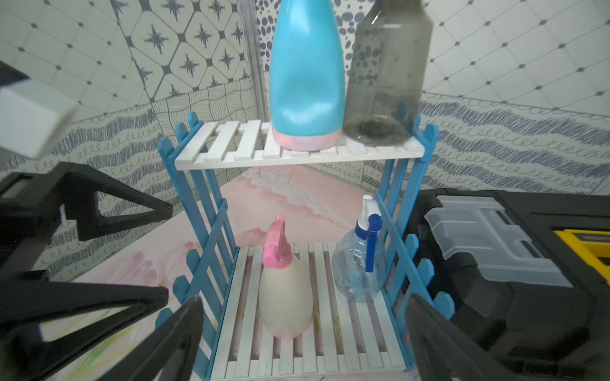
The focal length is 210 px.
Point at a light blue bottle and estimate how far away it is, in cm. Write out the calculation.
Position in the image: (306, 73)
Edge pixels: (269, 75), (344, 75)
Apparent size = 344 − 269 = 75 px
Physical size ≈ 7.2 cm
Distance from the camera = focal length × physical size ÷ apparent size = 210 × 7.2 ÷ 75 = 20.2 cm
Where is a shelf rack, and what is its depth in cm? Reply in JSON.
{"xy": [191, 157], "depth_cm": 22.9}
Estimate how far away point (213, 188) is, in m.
0.346
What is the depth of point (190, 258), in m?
0.270
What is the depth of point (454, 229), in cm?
26.7
